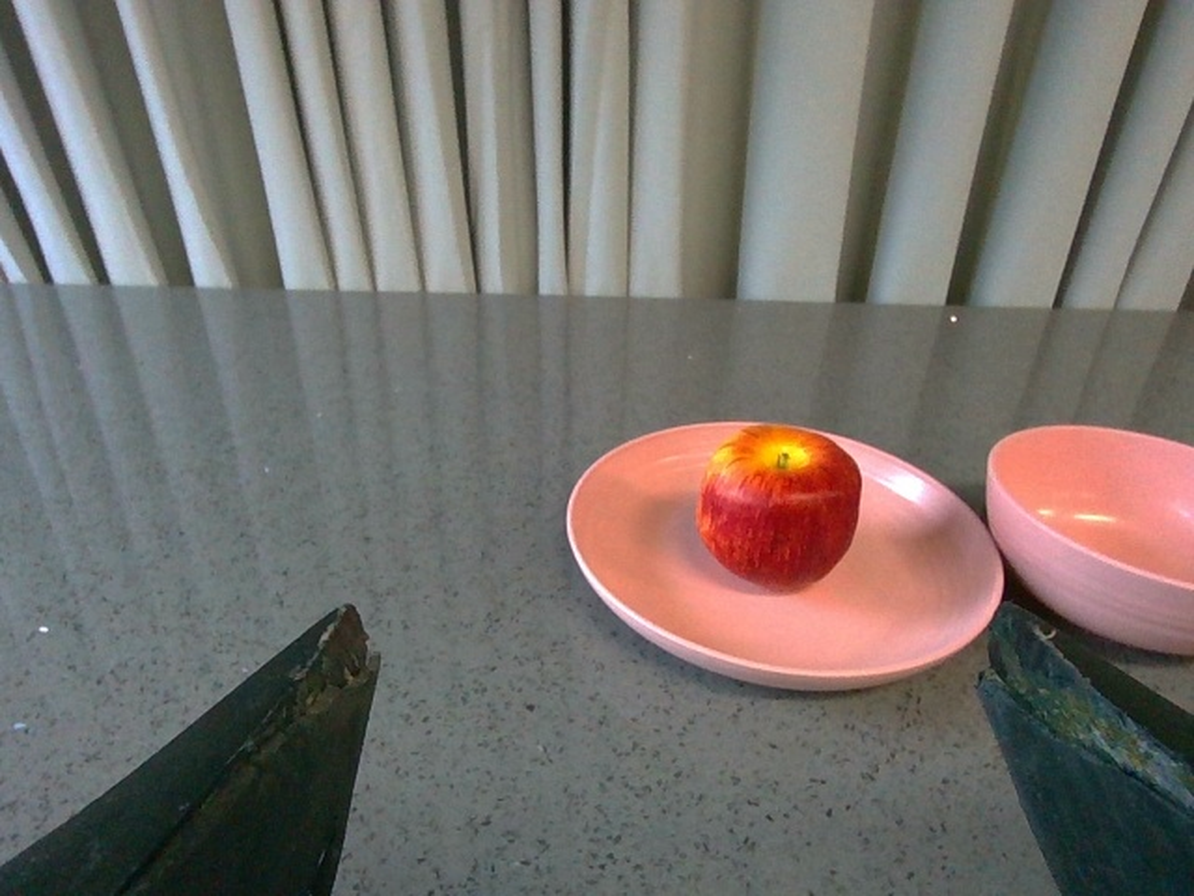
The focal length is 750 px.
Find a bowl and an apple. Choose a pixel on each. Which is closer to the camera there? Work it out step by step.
Bowl: pixel (1088, 503), depth: about 37.8 cm
Apple: pixel (780, 486), depth: about 30.5 cm
Depths: 30.5 < 37.8
Closer: apple
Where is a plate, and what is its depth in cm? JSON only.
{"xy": [915, 588], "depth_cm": 33.4}
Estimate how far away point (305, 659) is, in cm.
8.3
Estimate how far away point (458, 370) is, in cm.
56.5
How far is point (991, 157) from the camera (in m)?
0.669
